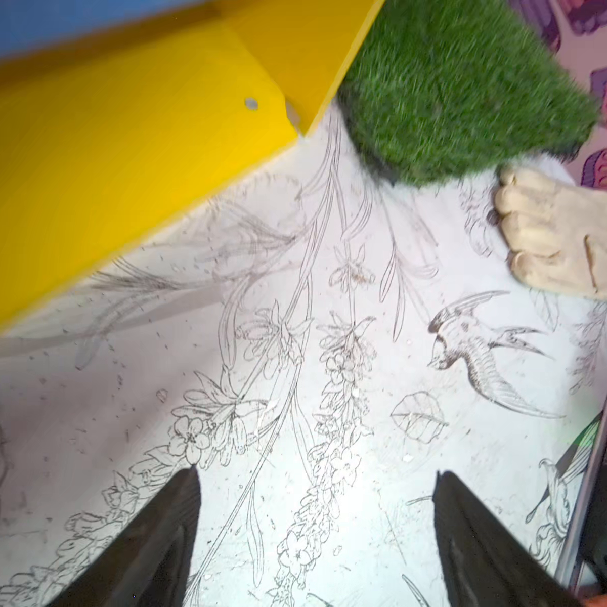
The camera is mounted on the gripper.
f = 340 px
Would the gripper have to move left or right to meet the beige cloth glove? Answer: right
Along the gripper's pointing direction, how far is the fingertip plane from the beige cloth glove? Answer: around 30.6 cm
